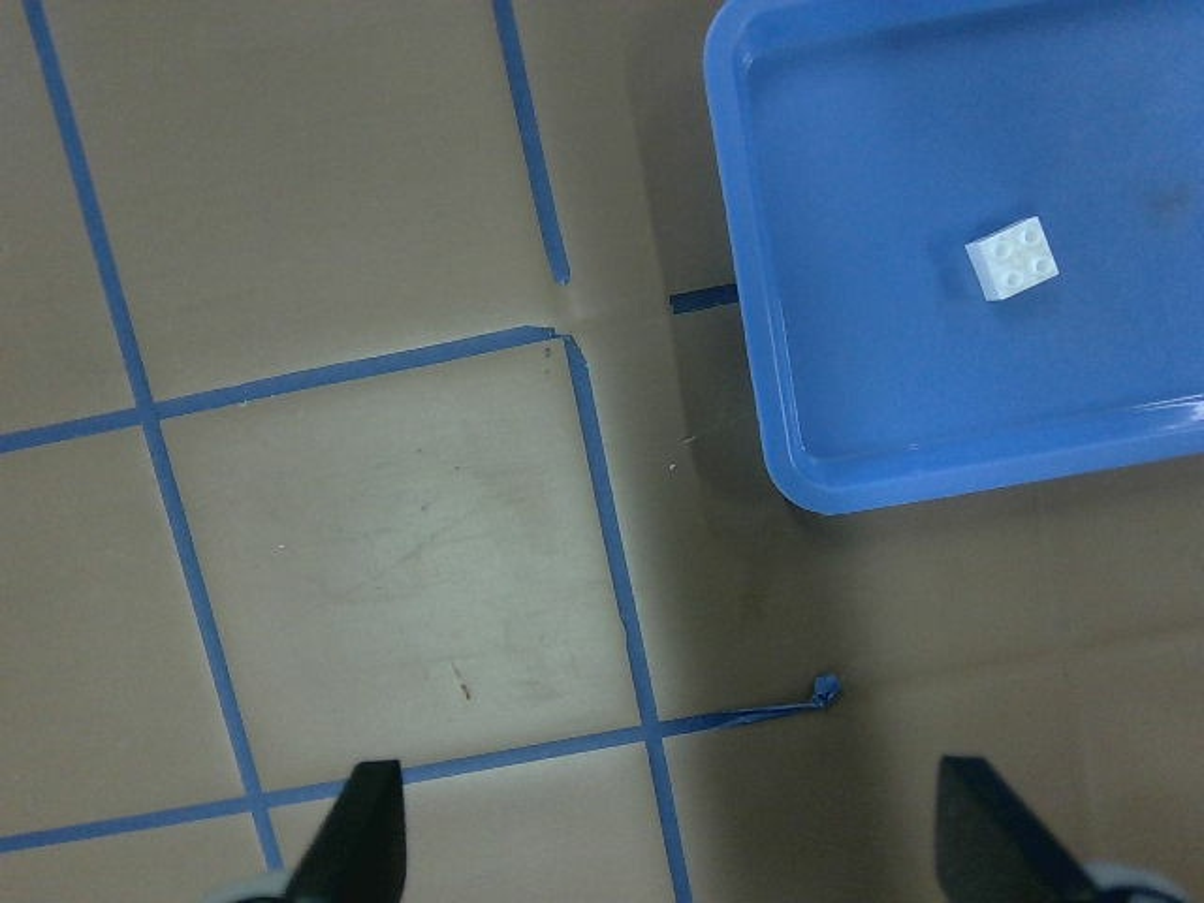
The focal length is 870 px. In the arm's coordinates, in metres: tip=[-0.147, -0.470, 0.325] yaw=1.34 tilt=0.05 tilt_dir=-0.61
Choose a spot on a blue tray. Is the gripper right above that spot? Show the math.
Blue tray: at (892, 130)
Where the gripper would land: (641, 466)
Error right in the picture ≈ 0.132 m
Error up in the picture ≈ 0.178 m
Picture right, in the arm's axes = (cos(yaw), sin(yaw)) = (cos(1.34), sin(1.34)) = (0.229, 0.973)
Picture up, in the arm's axes = (-sin(yaw), cos(yaw)) = (-0.973, 0.229)
Move = error right × picture right + error up × picture up = 0.132 × (0.229, 0.973) + 0.178 × (-0.973, 0.229) = (-0.143, 0.169) m
New position = tip + move = (-0.147, -0.470) + (-0.143, 0.169) = (-0.290, -0.301) m
Distance to move = √((-0.143)² + 0.169²) = 0.221 m
Lined up (within 0.02 m)? 0.221 ≥ 0.02, so no
